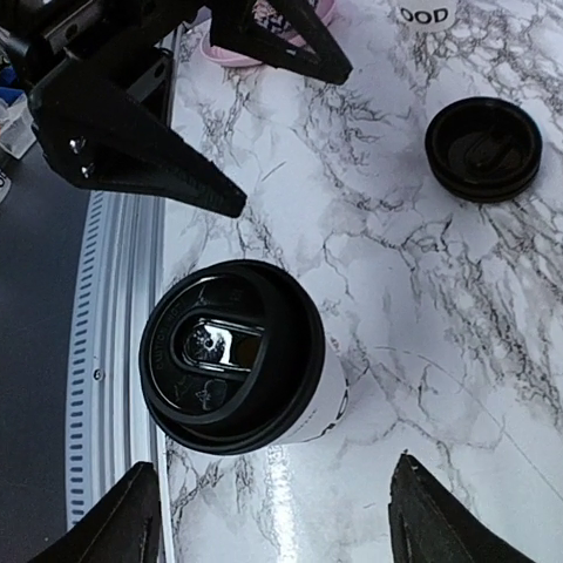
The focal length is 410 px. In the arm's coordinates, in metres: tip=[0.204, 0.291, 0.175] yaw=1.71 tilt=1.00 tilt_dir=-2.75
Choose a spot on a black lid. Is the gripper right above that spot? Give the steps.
Black lid: pixel (485, 141)
Going straight down, the gripper lands at: (369, 476)
Error right in the image: about 0.125 m
Error up in the image: about 0.222 m
Image right, in the arm's axes = (cos(yaw), sin(yaw)) = (cos(1.71), sin(1.71)) = (-0.139, 0.990)
Image up, in the arm's axes = (-sin(yaw), cos(yaw)) = (-0.990, -0.139)
Move = error right * image right + error up * image up = 0.125 * (-0.139, 0.990) + 0.222 * (-0.990, -0.139) = (-0.237, 0.093) m
New position = tip + move = (0.204, 0.291) + (-0.237, 0.093) = (-0.033, 0.384) m
Distance to move = sqrt((-0.237)^2 + 0.093^2) = 0.255 m
Lined up (within 0.02 m)? 0.255 >= 0.02, so no
